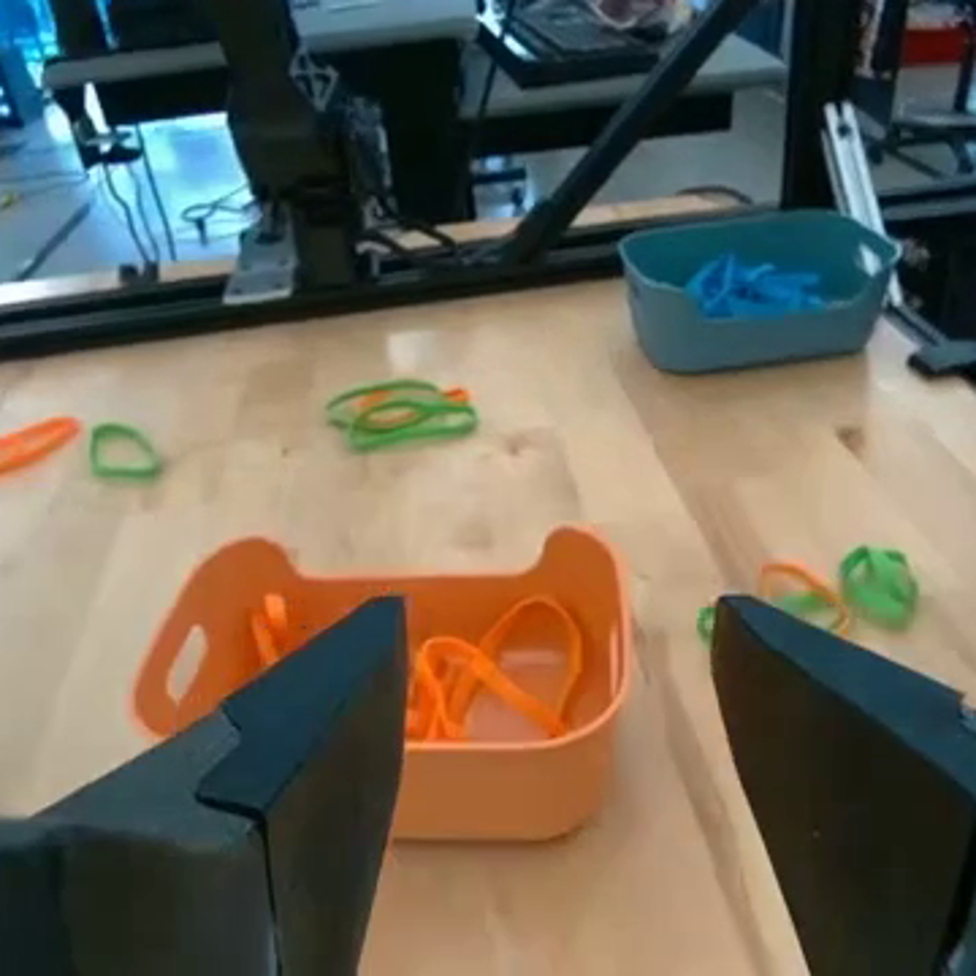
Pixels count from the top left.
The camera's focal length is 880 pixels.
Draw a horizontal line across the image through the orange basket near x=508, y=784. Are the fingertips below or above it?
Above.
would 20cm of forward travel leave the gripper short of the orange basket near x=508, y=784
No.
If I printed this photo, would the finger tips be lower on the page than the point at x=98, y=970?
No.
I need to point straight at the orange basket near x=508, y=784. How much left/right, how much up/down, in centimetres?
0.4 left, then 10.8 down
